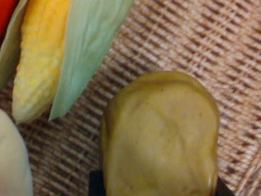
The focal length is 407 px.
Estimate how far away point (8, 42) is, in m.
0.187
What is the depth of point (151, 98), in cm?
17.3
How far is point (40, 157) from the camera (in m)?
0.225
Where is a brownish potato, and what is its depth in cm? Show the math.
Position in the image: (162, 160)
Opposite edges: (102, 160), (217, 163)
Size in pixels = sqrt((217 - 102)^2 + (163 - 160)^2) = 115 px
Real size ≈ 4.8 cm
Distance from the camera = focal length * real size / size in pixels = 407 * 4.8 / 115 = 17.0 cm
